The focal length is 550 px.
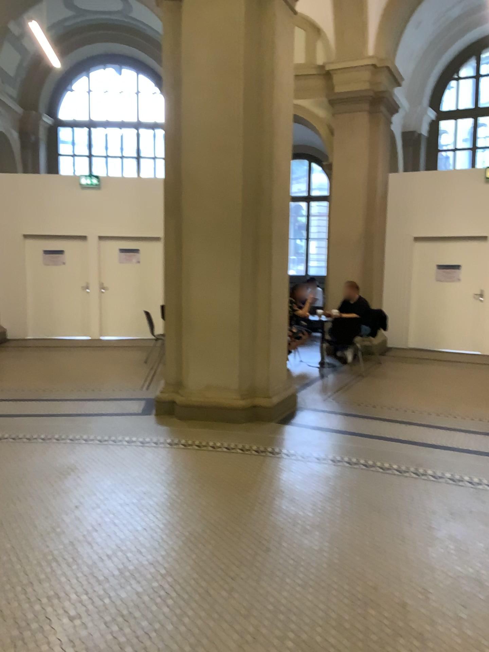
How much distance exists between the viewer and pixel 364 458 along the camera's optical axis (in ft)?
14.0

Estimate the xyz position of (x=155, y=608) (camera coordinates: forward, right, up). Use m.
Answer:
(2.39, -0.40, -1.25)

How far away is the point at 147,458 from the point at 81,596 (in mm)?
1717

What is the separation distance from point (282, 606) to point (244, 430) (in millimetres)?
2527

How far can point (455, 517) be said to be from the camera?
130 inches

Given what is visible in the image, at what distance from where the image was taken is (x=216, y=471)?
13.0ft

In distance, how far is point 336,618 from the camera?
7.69ft

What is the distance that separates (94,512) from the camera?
3295 mm

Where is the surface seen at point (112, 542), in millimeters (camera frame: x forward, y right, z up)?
(2945, -720, -1178)

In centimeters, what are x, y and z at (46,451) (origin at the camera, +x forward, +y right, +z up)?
(432, -158, -100)

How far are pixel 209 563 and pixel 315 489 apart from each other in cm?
113

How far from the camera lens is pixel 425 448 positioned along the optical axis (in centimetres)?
452

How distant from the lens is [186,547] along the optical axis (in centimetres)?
290

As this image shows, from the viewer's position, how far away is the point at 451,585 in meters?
2.59

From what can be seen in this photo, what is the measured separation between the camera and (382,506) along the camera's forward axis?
11.2 feet
